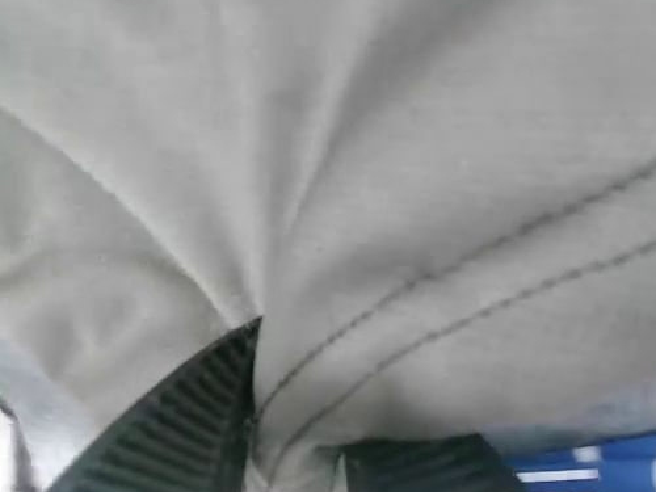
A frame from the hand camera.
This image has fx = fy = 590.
### Length of the straight line joining the point at x=243, y=19 and the point at x=202, y=46? Give it in cm. Just the number.
1.1

### The point at x=276, y=232 farther than the point at x=243, y=19 by? Give it in cm. Just the number.
2.1

### Estimate how far from the lens the point at x=259, y=67 is. Give it in cm. Just the number.
11.7

### Say the depth of the point at x=252, y=118. Give it in cm. Just the number.
12.4

